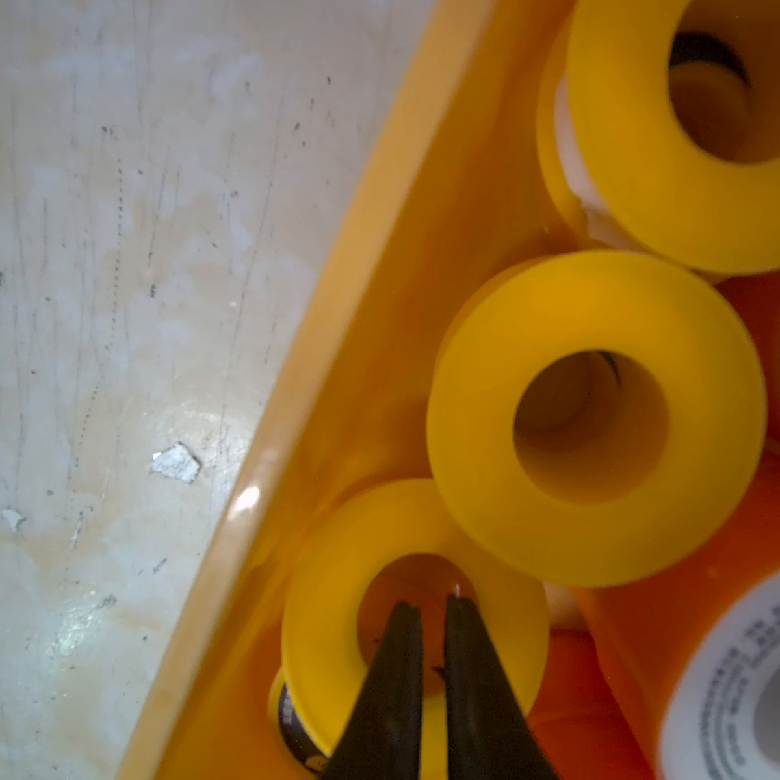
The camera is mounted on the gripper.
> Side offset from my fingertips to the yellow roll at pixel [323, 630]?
About 2 cm left, I think.
